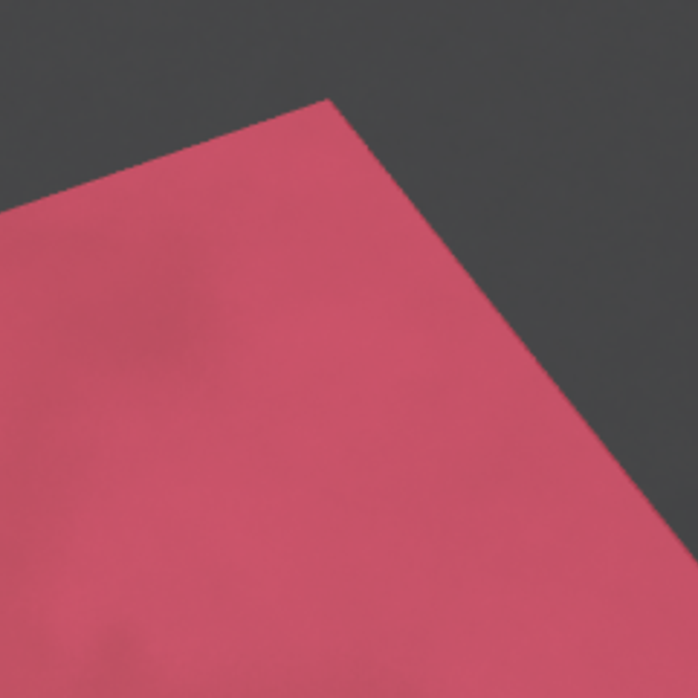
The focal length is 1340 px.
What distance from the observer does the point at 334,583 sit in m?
0.318

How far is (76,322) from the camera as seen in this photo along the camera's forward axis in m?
0.362

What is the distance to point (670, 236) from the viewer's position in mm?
1628

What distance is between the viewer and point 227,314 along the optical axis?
1.201ft
